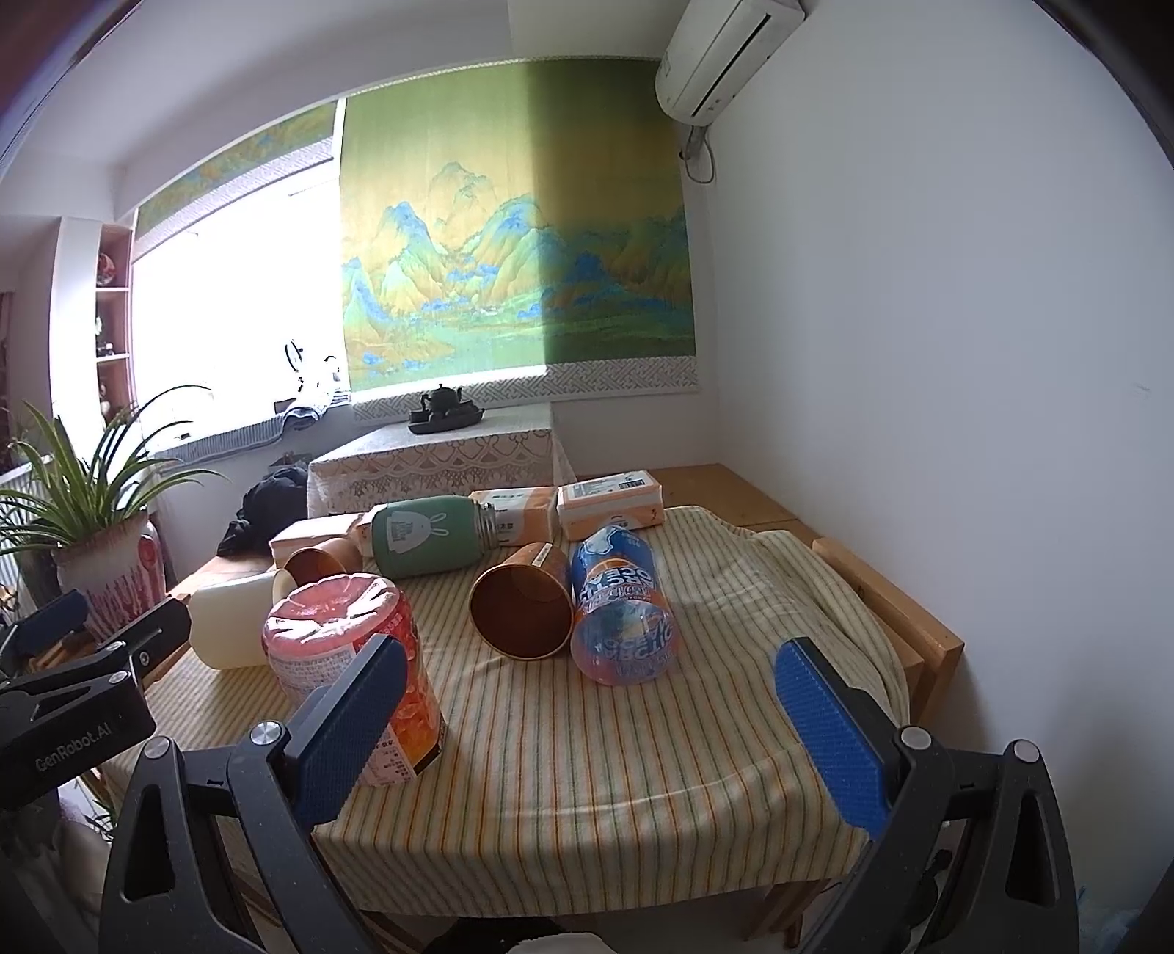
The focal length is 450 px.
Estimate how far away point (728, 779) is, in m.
0.193
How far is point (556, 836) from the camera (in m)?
0.173
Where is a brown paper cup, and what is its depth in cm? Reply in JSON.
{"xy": [519, 604], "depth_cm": 32.4}
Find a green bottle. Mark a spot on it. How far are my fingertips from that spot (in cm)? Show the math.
Where the fingertips would meet: pixel (592, 634), depth ≈ 12.9 cm
Green bottle: pixel (430, 534), depth ≈ 41.2 cm
Forward = object depth − fingertip depth = 41.2 − 12.9 = 28.3 cm
Right of the fingertips ≈ -15.2 cm
Down from the fingertips ≈ -1.2 cm
Distance = √(forward² + right² + down²) = √(28.3² + (-15.2)² + (-1.2)²) = 32.1 cm
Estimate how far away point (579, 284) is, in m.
1.655
